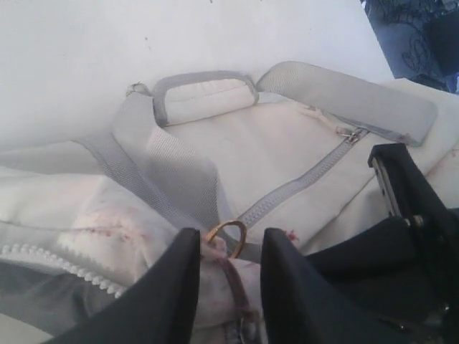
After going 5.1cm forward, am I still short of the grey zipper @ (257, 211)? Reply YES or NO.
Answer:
YES.
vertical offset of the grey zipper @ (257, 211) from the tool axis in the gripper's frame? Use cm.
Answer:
4.8cm down.
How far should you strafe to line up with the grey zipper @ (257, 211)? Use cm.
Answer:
1.8cm right.
